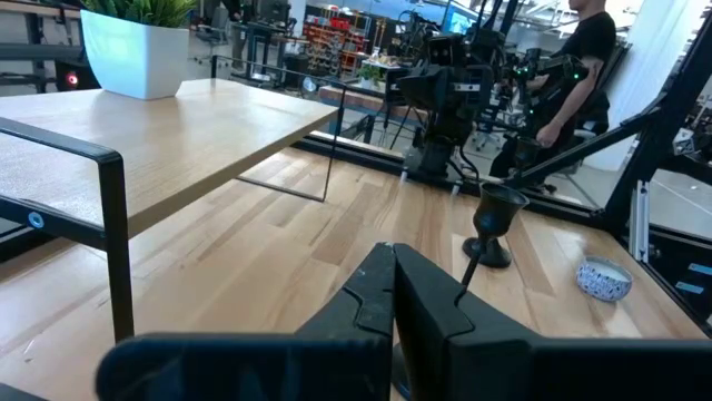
Operator: How far is the point @ (493,223) displaced sideways from the gripper fingers (centimetres)?
Robot: 8.0 cm right
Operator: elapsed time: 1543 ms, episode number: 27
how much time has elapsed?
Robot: The elapsed time is 1543 ms.
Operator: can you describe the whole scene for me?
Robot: A dark gripper reaches over a light wooden tabletop with a goblet, a small patterned bowl and a raised wooden shelf holding a potted plant. Behind it are a black metal frame, some robotic equipment and a person in dark clothes. The background looks like a busy workshop or lab.
Operator: Along the approach direction, how far is the point @ (493,223) past the fingertips (centimetres)?
Robot: 12.7 cm
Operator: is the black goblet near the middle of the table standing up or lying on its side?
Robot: The black goblet is standing upright on the table.
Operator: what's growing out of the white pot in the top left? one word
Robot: plant
